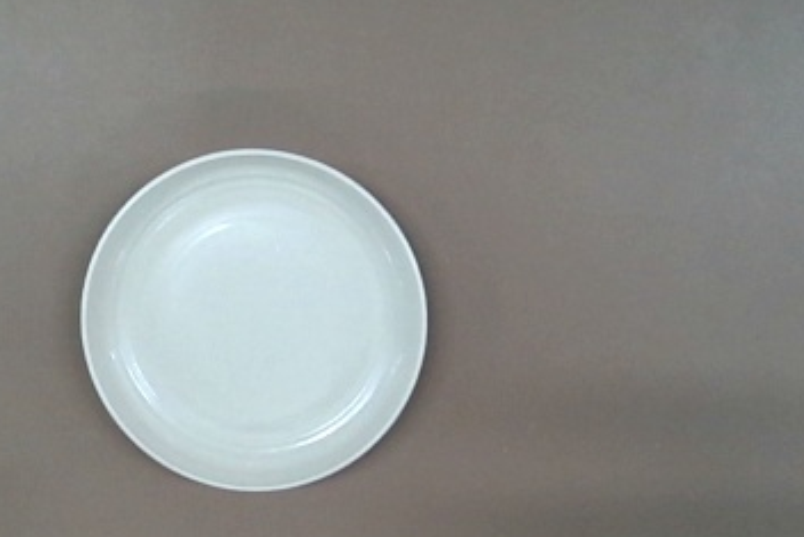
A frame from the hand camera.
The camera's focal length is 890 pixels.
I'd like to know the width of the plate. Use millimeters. About 198 mm.
